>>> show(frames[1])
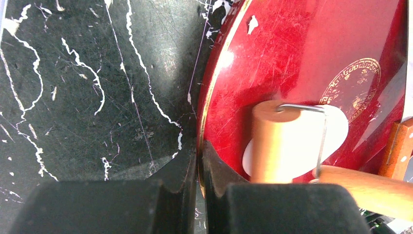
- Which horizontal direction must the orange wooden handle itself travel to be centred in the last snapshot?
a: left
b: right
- a: left
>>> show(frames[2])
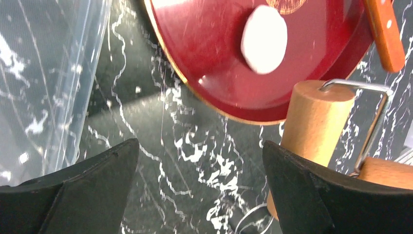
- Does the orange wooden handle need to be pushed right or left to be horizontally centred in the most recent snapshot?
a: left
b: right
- a: left
